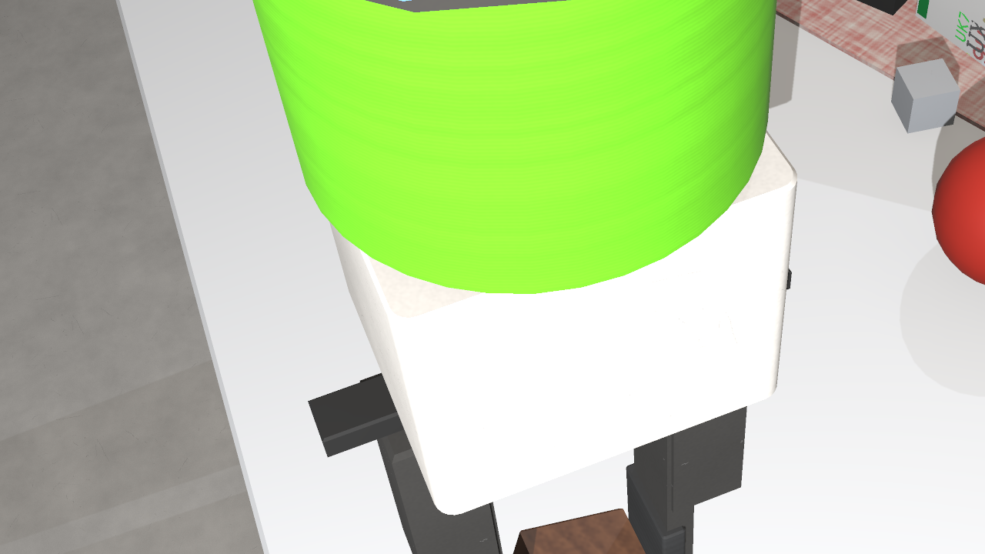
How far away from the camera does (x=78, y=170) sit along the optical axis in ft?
5.543

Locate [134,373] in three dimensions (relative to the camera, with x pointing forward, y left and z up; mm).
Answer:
(1491, 372, -100)

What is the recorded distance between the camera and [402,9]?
0.165 metres

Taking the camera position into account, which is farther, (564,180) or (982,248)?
(982,248)

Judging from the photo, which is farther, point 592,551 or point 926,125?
point 926,125

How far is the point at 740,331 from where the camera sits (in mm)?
238

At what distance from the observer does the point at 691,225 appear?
20.3cm

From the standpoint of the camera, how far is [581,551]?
1.141 ft

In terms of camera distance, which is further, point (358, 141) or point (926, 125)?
point (926, 125)

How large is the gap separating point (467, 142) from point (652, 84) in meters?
0.024

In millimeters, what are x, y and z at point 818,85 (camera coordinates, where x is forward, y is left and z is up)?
(647, -147, 86)

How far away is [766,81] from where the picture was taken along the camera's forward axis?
0.204 m

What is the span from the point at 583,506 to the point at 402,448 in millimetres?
267

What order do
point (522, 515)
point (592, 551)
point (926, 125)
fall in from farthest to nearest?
point (926, 125) > point (522, 515) > point (592, 551)

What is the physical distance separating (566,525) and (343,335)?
24.7cm

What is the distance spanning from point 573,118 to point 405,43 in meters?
0.023

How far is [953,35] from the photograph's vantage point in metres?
0.648

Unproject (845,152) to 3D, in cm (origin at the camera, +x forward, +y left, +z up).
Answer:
(61.9, -15.2, 5.4)

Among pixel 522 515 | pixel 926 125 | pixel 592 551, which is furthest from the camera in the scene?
pixel 926 125

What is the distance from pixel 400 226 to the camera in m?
0.198

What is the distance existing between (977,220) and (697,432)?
27.8cm

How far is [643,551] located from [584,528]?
0.015 metres

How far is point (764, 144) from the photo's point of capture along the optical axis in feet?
0.724
